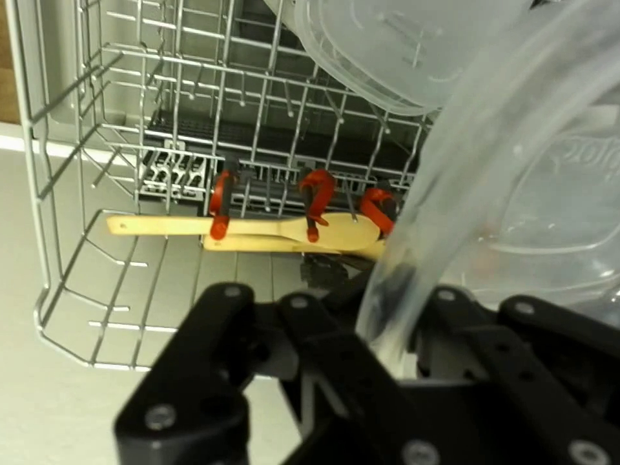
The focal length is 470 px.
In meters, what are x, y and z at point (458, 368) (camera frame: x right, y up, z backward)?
(0.034, -0.031, -0.107)

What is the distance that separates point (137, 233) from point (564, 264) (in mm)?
428

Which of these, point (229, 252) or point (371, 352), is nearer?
point (371, 352)

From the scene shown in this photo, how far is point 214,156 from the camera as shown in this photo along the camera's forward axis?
504mm

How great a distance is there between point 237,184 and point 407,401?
1.428ft

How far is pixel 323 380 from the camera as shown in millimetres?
93

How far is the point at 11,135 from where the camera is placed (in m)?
0.939

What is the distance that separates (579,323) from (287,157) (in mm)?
420

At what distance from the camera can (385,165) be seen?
0.533 meters

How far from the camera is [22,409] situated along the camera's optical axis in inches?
20.33

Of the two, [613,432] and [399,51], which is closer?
[613,432]

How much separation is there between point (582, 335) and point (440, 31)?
0.289 m

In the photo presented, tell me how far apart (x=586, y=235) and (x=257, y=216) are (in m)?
0.380

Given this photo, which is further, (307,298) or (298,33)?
(298,33)

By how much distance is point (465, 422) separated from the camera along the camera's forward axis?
3.39 inches

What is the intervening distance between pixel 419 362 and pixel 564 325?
0.045m

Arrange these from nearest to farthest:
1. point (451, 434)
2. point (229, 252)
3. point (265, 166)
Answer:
point (451, 434), point (265, 166), point (229, 252)

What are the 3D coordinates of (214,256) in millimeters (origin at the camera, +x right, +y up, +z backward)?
(-112, -28, -557)

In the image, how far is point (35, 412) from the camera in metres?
0.517

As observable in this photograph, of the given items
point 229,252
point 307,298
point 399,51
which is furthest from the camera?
point 229,252

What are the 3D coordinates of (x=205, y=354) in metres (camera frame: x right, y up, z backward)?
(-0.023, -0.026, -0.102)

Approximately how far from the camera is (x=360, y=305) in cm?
13.2

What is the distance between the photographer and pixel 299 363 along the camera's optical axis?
0.113 meters
